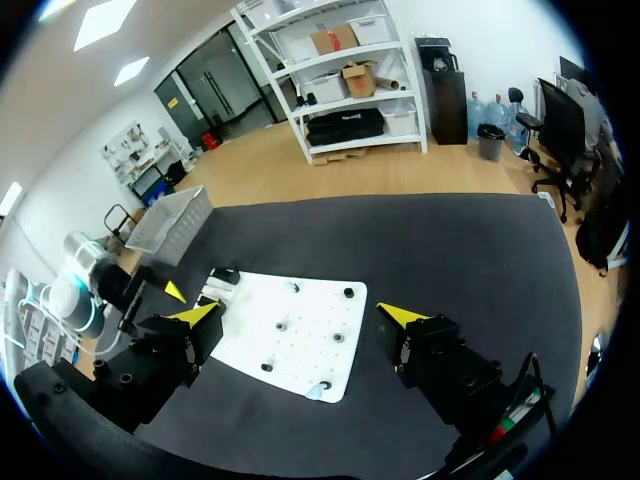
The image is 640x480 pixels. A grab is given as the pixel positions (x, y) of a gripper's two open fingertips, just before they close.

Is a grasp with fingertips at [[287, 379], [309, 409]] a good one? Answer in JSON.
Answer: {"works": false, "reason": "misses"}

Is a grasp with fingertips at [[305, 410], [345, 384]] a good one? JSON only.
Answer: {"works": false, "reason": "slips"}

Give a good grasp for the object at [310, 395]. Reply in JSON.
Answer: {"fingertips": [[295, 408], [345, 370]]}

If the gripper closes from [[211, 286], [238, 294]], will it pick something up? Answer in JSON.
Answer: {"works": false, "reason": "misses"}

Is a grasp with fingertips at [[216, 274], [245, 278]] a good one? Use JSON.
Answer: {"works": true}

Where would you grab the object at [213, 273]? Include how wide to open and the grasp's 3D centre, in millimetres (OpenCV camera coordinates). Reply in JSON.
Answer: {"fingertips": [[224, 288], [236, 264]], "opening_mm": 51, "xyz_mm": [-137, 77, 361]}

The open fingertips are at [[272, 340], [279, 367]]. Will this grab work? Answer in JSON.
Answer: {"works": false, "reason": "misses"}

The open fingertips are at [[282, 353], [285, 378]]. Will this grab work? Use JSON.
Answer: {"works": false, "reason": "misses"}

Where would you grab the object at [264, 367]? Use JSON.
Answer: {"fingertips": [[267, 379], [270, 357]]}

